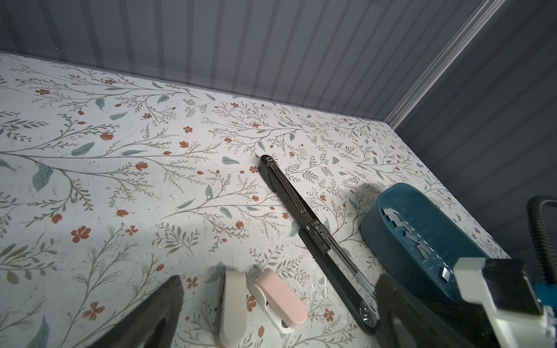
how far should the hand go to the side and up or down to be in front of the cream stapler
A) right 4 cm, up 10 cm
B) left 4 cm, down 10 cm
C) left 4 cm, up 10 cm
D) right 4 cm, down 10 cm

B) left 4 cm, down 10 cm

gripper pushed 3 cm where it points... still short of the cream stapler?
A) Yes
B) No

A) Yes

